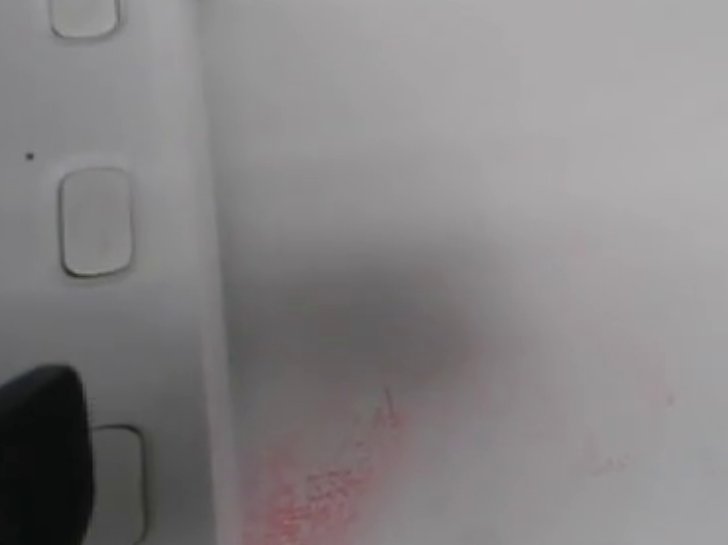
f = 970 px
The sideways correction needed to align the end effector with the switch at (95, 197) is 5 cm to the left.
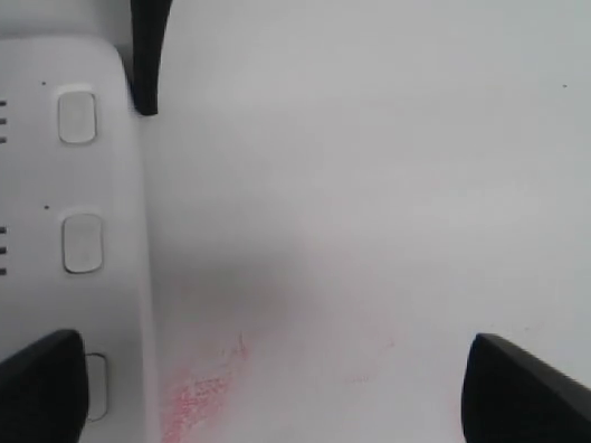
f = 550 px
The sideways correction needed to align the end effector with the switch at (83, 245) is 6 cm to the left.
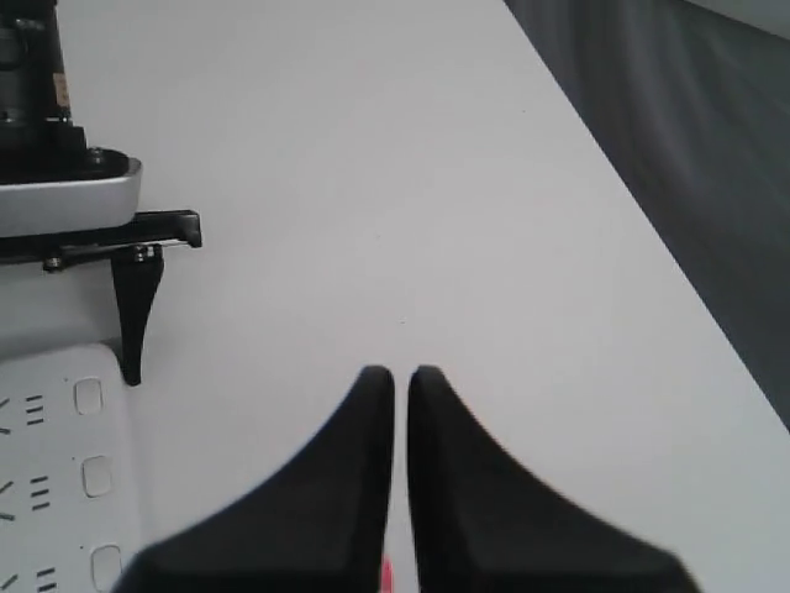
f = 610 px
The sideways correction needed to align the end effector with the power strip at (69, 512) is 15 cm to the left.
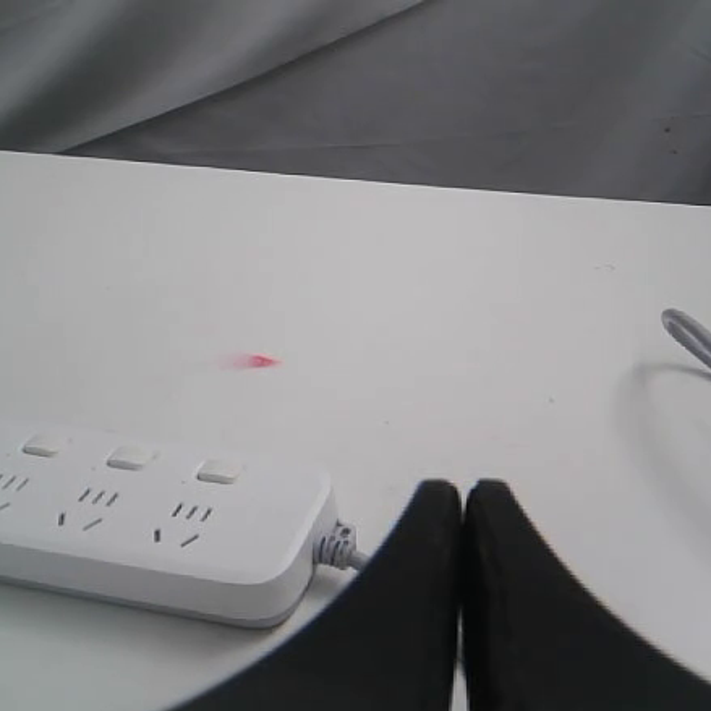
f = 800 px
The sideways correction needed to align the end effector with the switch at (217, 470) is 10 cm to the left.
